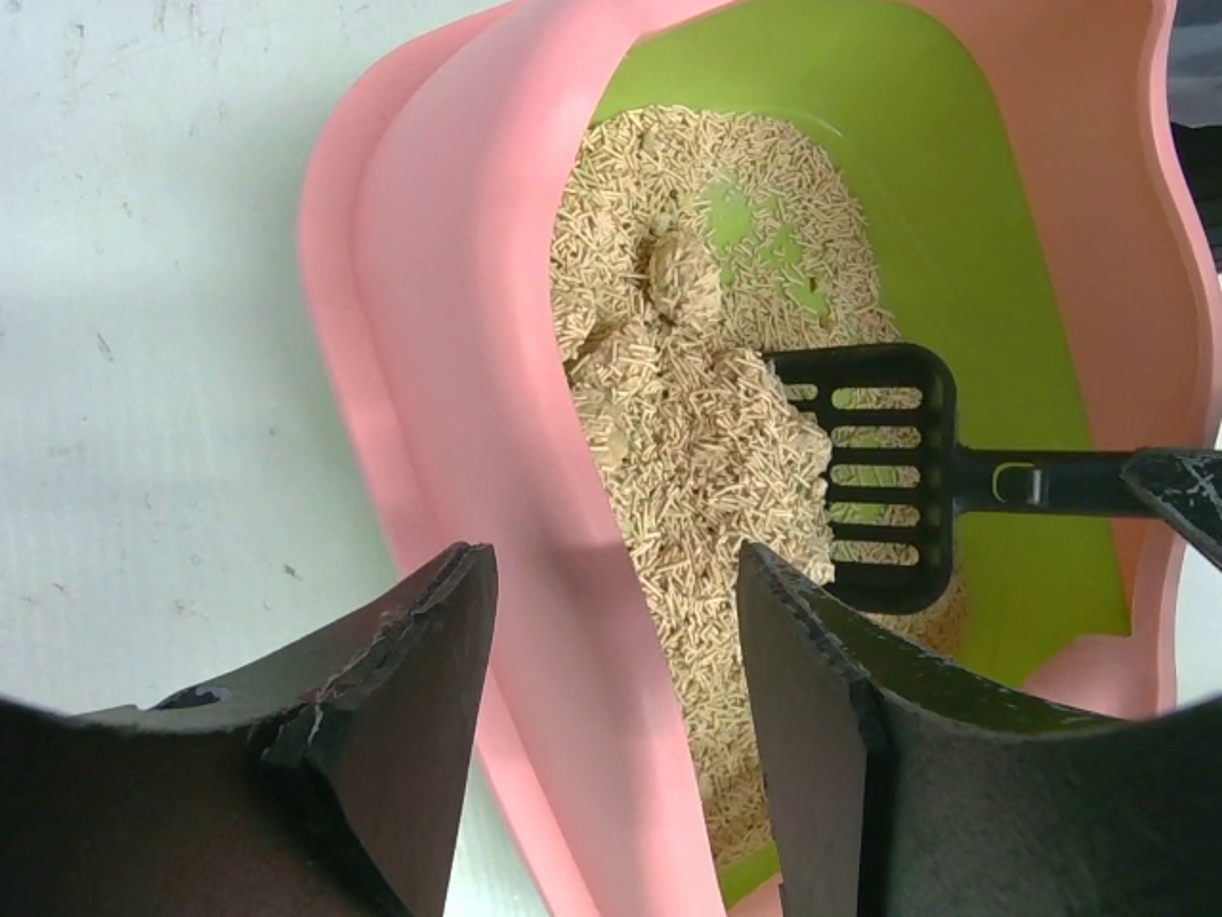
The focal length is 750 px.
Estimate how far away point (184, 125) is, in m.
0.24
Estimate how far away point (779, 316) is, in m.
0.33
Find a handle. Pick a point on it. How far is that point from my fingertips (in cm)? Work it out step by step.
Where the fingertips would meet: at (612, 557), depth ≈ 14.9 cm
Handle: at (995, 478), depth ≈ 26.5 cm
Forward = object depth - fingertip depth = 26.5 - 14.9 = 11.6 cm
Right of the fingertips ≈ 13.7 cm
Down from the fingertips ≈ -1.4 cm
Total distance = √(forward² + right² + down²) = √(11.6² + 13.7² + (-1.4)²) = 18.0 cm
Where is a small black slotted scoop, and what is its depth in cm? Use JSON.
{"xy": [1173, 486], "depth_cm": 23.3}
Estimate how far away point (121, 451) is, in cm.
23.4
